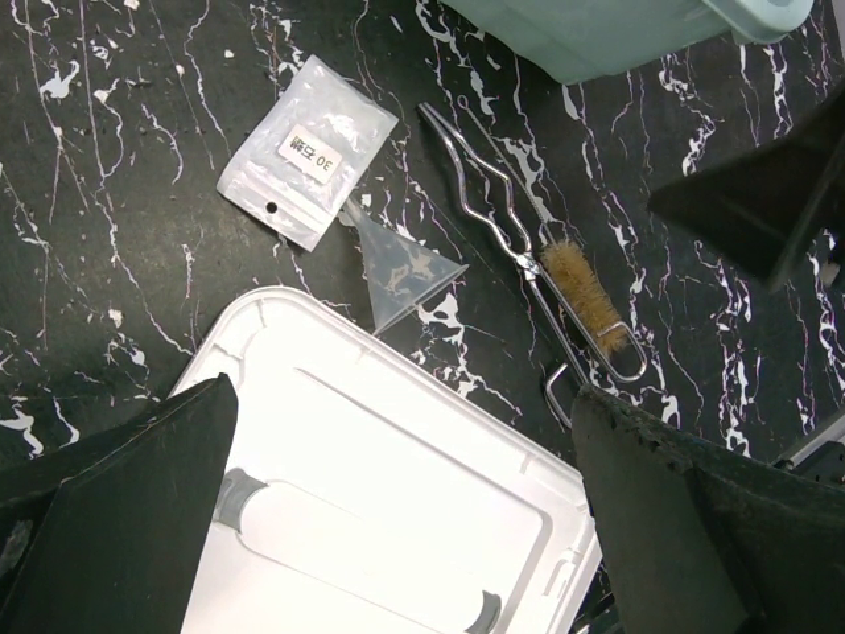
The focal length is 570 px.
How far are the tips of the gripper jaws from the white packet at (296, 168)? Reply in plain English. The gap between the jaw tips and the white packet at (296, 168) is about 0.188 metres.
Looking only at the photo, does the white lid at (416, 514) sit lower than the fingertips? Yes.
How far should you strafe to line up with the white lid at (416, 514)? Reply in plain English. The lateral offset of the white lid at (416, 514) from the gripper fingertips is 0.007 metres to the right.
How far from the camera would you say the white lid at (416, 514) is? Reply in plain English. The white lid at (416, 514) has a depth from the camera of 0.339 metres.
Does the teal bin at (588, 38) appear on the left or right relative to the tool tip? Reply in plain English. To center on the teal bin at (588, 38), the arm must translate right.
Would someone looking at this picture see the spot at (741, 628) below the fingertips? Yes.
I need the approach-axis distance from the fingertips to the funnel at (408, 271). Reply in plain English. The along-axis distance from the fingertips to the funnel at (408, 271) works out to 0.154 metres.
